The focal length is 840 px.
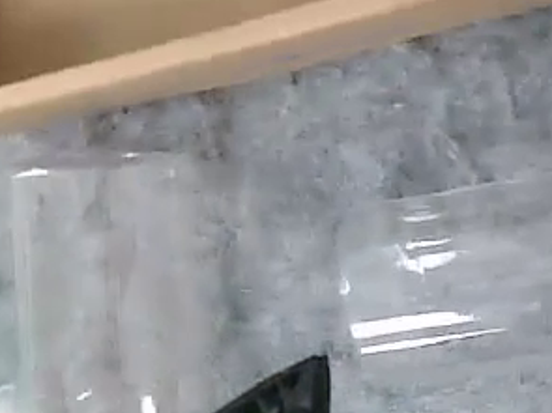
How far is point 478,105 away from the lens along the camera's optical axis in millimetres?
202

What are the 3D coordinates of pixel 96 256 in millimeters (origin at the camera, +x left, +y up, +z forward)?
(49, -14, 244)

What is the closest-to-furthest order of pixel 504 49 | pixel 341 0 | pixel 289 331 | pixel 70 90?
pixel 341 0
pixel 70 90
pixel 504 49
pixel 289 331

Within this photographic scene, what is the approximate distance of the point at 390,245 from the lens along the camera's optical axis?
21.3cm

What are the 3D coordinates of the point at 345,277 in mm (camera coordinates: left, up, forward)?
(-18, -18, 218)

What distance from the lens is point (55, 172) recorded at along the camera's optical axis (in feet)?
0.811

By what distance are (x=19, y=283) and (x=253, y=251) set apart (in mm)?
72

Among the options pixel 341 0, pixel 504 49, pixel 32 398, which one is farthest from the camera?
pixel 32 398

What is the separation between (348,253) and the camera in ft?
0.712

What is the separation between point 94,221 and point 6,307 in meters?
0.038

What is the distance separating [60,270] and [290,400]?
147mm

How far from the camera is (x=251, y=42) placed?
0.156 m

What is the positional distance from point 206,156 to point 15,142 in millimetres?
58

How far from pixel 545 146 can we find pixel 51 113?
0.116m

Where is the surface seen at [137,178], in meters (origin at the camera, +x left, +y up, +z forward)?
(0.037, 0.007, 0.238)

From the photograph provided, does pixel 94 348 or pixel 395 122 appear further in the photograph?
pixel 94 348

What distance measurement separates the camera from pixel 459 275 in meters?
0.206

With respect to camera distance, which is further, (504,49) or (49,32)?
(49,32)

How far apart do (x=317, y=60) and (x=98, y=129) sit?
0.070m

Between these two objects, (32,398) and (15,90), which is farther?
(32,398)

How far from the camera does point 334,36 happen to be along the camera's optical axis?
0.164 m

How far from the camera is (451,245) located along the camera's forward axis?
0.676 ft

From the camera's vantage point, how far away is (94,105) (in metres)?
0.212
